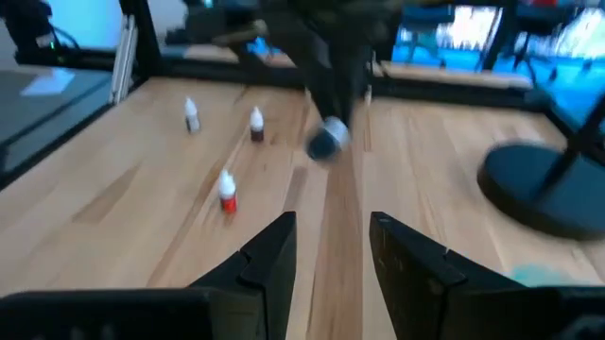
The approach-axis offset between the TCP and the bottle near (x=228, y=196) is 19.2 cm.
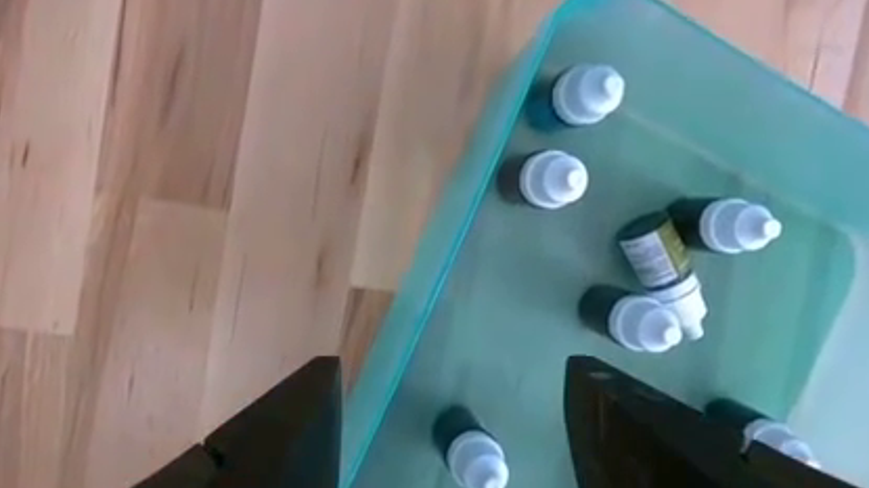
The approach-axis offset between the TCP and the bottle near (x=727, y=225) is 12.1 cm.
